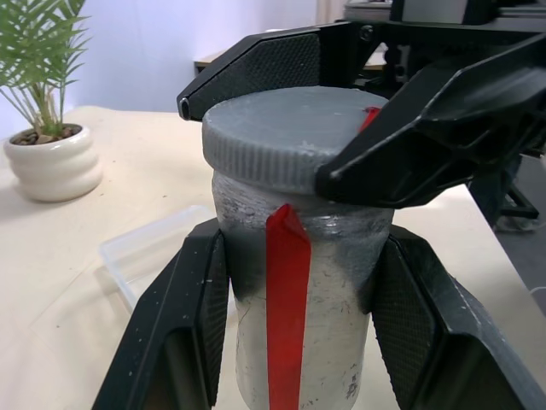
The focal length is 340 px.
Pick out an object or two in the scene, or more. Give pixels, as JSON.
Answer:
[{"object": "shallow clear plastic box", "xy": [149, 251]}]

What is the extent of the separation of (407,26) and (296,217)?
0.077 m

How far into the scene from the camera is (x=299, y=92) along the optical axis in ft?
0.298

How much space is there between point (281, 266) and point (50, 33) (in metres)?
0.452

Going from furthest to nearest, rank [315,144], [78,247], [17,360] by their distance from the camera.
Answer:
[78,247]
[17,360]
[315,144]

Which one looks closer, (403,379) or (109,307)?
(403,379)

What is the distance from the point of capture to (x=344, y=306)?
0.078 metres

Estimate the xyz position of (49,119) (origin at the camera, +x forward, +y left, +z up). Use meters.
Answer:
(0.417, 0.282, 0.110)

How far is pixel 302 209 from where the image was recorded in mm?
65

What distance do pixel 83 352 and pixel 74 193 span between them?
9.87 inches

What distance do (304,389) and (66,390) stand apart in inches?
8.07

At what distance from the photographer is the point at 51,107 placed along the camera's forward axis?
0.413m

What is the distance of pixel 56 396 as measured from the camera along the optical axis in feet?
0.696

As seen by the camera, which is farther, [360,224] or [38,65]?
[38,65]

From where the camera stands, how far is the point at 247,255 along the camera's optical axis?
0.250ft

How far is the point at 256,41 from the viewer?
93mm

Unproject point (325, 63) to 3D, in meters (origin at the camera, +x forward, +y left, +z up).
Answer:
(0.110, -0.017, 0.047)

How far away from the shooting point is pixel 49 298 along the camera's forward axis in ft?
0.941
